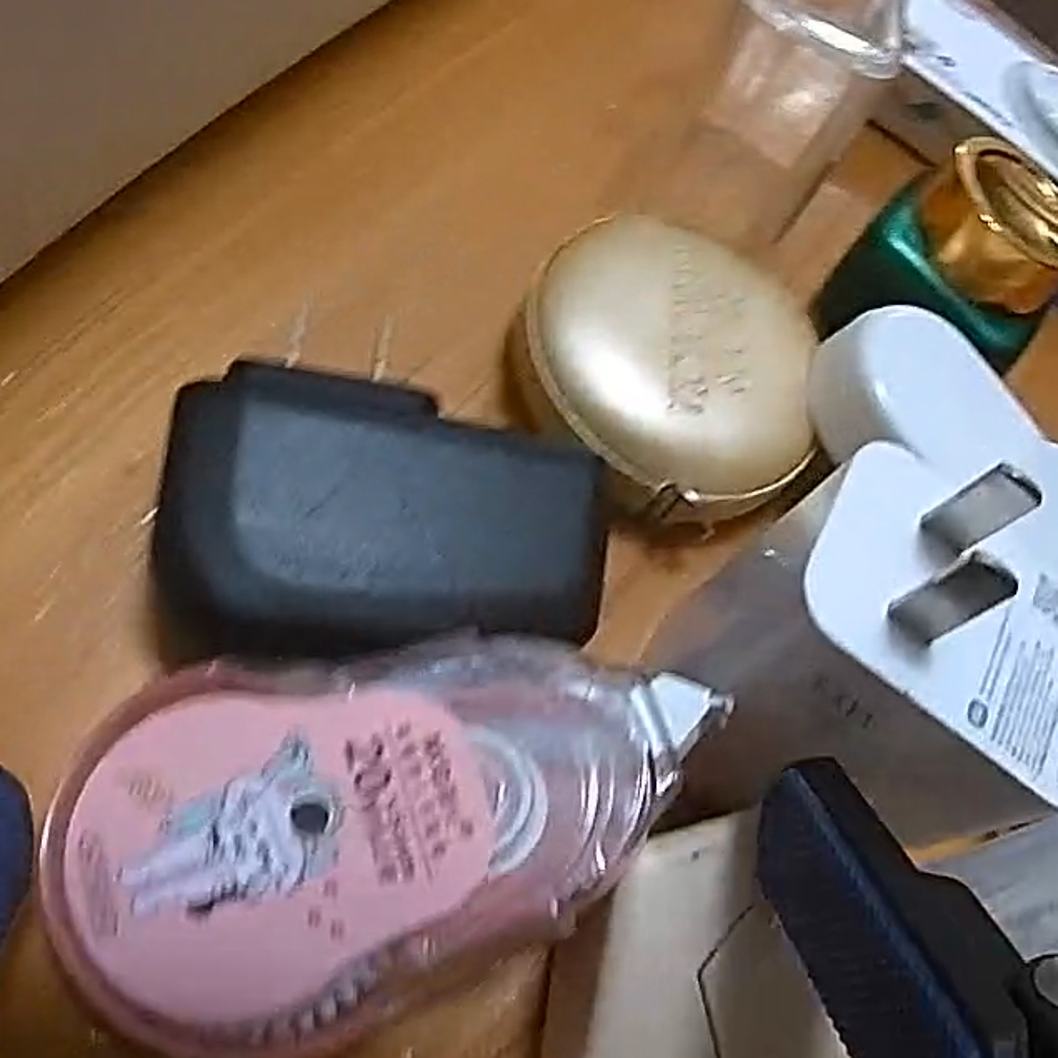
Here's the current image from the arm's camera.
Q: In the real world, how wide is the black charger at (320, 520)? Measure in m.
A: 0.034
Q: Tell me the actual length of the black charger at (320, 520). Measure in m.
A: 0.056
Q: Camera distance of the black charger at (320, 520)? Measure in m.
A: 0.122
